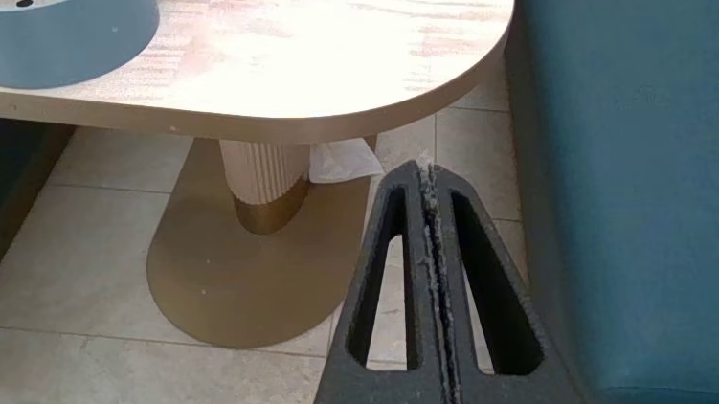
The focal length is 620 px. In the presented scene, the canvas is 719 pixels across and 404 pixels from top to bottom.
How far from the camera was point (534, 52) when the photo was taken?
0.932 meters

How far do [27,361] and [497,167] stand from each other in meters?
0.957

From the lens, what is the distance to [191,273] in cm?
113.5

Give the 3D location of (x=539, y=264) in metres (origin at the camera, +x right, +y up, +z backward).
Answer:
(0.244, -0.086, -0.841)

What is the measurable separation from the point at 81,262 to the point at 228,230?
0.271 metres

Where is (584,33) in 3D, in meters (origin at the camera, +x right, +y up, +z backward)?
(0.324, 0.243, -0.893)

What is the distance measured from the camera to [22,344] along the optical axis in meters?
1.032

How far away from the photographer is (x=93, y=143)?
4.356 feet

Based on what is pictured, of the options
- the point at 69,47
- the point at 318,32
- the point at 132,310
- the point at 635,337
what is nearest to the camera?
the point at 69,47

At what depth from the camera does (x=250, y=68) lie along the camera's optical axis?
1.182 ft

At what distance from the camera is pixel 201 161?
1.316 metres

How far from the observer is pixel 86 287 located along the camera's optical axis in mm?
1101

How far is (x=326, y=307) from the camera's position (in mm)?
1089

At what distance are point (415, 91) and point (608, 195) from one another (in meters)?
0.435

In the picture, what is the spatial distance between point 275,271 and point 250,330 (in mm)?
126

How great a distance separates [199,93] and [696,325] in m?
0.513

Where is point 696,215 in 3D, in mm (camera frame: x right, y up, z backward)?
(369, -15, -671)

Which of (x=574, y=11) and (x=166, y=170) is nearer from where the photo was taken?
(x=574, y=11)

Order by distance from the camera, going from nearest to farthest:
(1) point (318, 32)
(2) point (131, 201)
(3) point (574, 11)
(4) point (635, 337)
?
(1) point (318, 32), (4) point (635, 337), (3) point (574, 11), (2) point (131, 201)

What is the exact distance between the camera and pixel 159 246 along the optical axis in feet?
3.849

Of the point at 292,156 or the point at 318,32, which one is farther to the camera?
the point at 292,156

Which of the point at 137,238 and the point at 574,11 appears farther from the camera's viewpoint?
the point at 137,238

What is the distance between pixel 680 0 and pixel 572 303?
1.855ft
